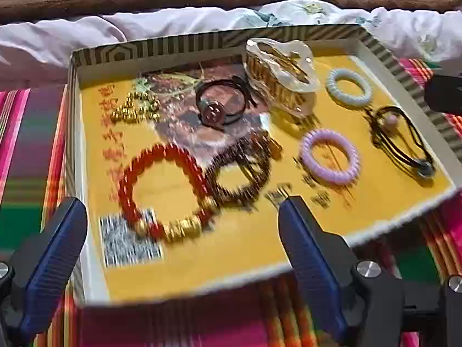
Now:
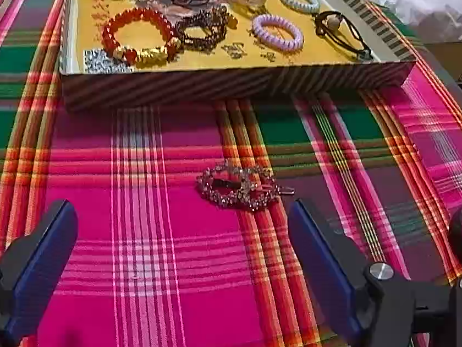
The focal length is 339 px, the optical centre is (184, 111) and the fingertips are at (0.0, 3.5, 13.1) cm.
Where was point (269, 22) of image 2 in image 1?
[319, 139]
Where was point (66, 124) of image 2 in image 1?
[92, 329]
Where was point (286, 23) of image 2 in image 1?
[339, 139]
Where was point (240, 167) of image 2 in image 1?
out of view
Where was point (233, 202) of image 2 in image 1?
out of view
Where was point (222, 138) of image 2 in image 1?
[269, 337]
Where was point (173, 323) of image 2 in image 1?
out of view
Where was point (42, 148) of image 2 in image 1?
out of view
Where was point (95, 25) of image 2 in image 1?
[109, 171]
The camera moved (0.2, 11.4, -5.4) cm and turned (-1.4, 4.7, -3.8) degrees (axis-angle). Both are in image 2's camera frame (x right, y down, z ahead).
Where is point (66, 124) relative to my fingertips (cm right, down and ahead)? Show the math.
In image 1: (92, 329)
Lens distortion: too large to triangulate
Estimated depth: about 21.7 cm
Right of the camera: about -7.9 cm
Down from the camera: about 0.9 cm
From the fingertips = (right, down, depth) - fingertips = (-7.9, 0.9, 21.7) - (0.0, 3.5, 13.1) = (-7.9, -2.6, 8.6) cm
Between the fingers? no
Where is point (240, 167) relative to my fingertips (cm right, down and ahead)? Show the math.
In image 1: out of view, so can't triangulate
Estimated depth: about 20.7 cm
Right of the camera = (x - centre x) * depth / focal length = (240 - 184) * 20.7 / 339 = 3.4 cm
Down from the camera = (y - centre y) * depth / focal length = (167 - 111) * 20.7 / 339 = 3.4 cm
From the fingertips = (right, down, depth) - fingertips = (3.4, 3.4, 20.7) - (0.0, 3.5, 13.1) = (3.4, -0.1, 7.6) cm
Between the fingers? no
